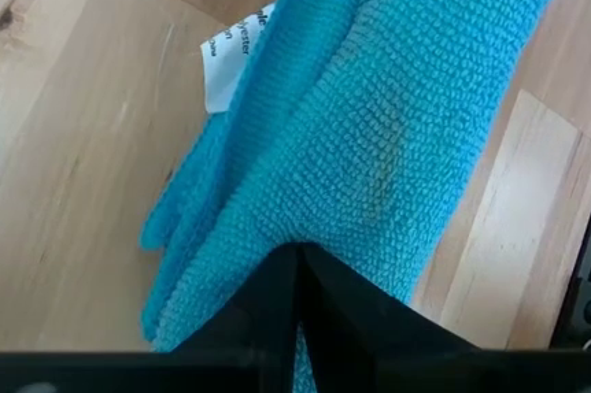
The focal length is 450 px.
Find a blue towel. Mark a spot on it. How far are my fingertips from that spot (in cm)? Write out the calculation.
Where the fingertips would meet: at (291, 264), depth: about 11.0 cm
Blue towel: at (331, 163), depth: about 11.0 cm
Forward = object depth - fingertip depth = 11.0 - 11.0 = 0.0 cm
Right of the fingertips: about 1.0 cm
Down from the fingertips: about -2.5 cm
Straight-line distance = sqrt(forward^2 + right^2 + down^2) = sqrt(0.0^2 + 1.0^2 + (-2.5)^2) = 2.7 cm
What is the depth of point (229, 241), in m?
0.11
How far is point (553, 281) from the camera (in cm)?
20.1
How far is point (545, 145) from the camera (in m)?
0.19
